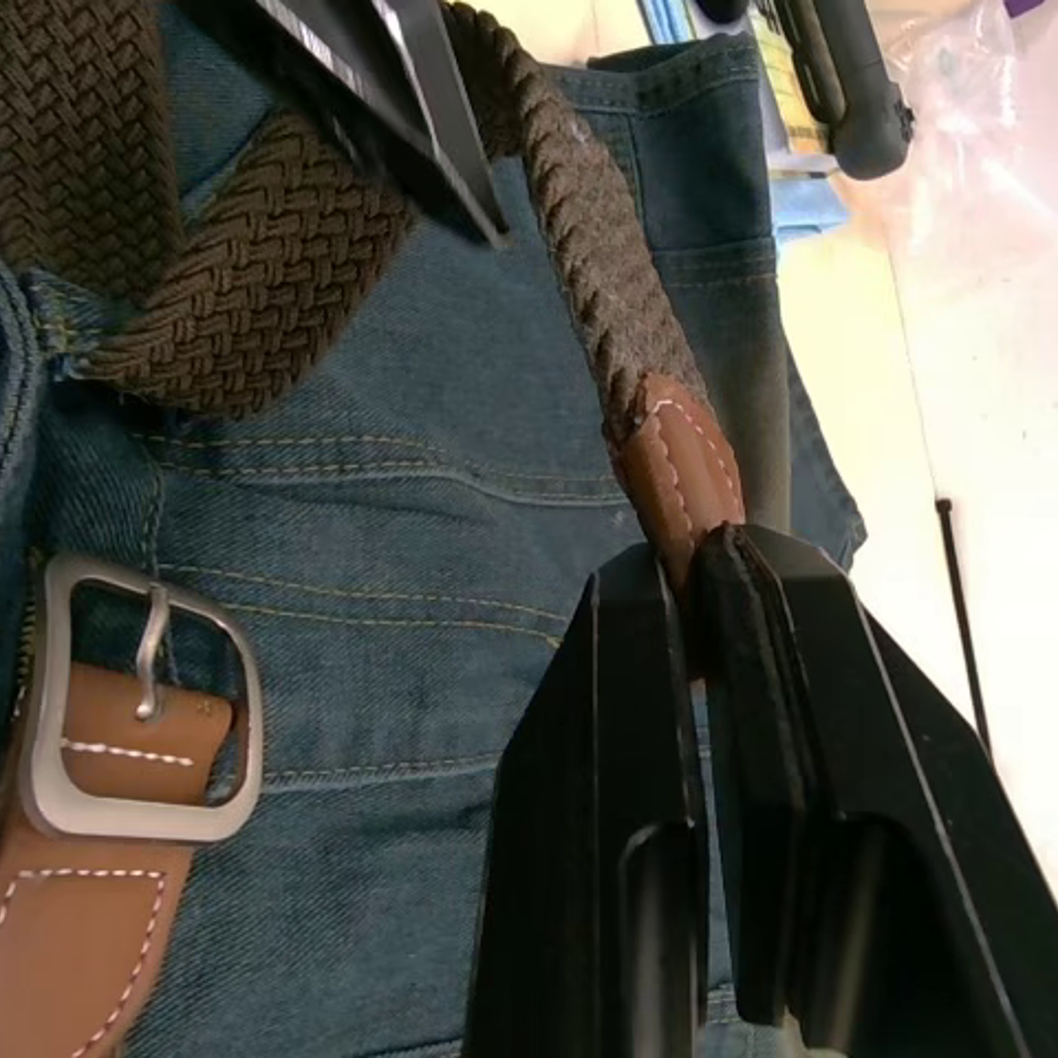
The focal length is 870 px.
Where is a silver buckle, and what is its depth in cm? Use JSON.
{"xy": [58, 805], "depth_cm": 12.0}
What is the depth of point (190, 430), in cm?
16.8
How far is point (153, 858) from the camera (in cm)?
13.5
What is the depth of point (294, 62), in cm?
9.2
